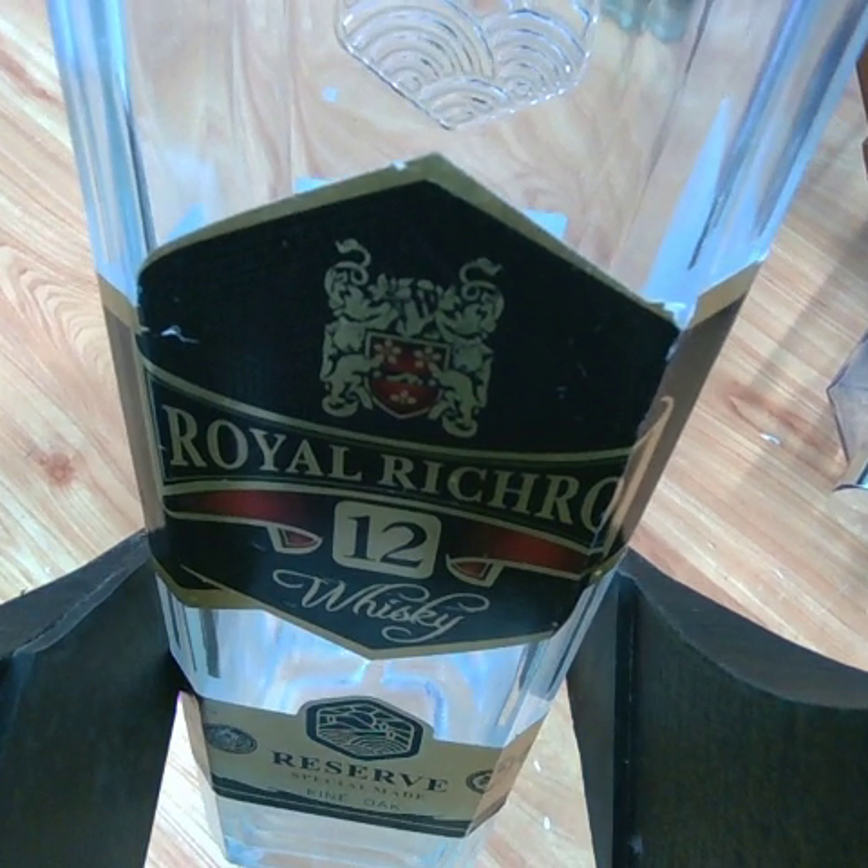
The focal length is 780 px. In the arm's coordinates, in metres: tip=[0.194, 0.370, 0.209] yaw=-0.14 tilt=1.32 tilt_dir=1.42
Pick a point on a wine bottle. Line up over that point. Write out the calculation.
Wine bottle: pixel (440, 198)
Going straight down, the gripper lands at: (377, 531)
Error right in the image ≈ 0.002 m
Error up in the image ≈ -0.006 m (as if seen from straight overhead; perspective puts the point's pixel above the landing spot)
Image right, in the arm's axes = (cos(yaw), sin(yaw)) = (cos(-0.14), sin(-0.14)) = (0.990, -0.140)
Image up, in the arm's axes = (-sin(yaw), cos(yaw)) = (0.140, 0.990)
Move = error right × image right + error up × image up = 0.002 × (0.990, -0.140) + (-0.006) × (0.140, 0.990) = (0.001, -0.006) m
New position = tip + move = (0.194, 0.370) + (0.001, -0.006) = (0.195, 0.364) m
Distance to move = √(0.001² + (-0.006)²) = 0.006 m
Lined up before the move (within 0.02 m)? 0.006 < 0.02, so yes
